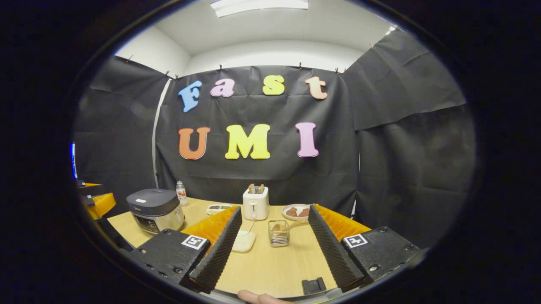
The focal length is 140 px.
Estimate the camera's range to the chopstick holder at (279,233). Reply in plain English.
Roughly 44.0cm from the viewpoint.

Compare the pale dish at (244,241) with the surface at (192,178): which one is closer to the camera? Reply in plain English.
That's the pale dish at (244,241).

How far is the surface at (219,93) from me, looking through this camera? Reply in plain English.
104.4cm from the camera.

Now find how far the pale dish at (244,241) is from the chopstick holder at (279,233). Reply in plain English.
That's roughly 15.3cm.

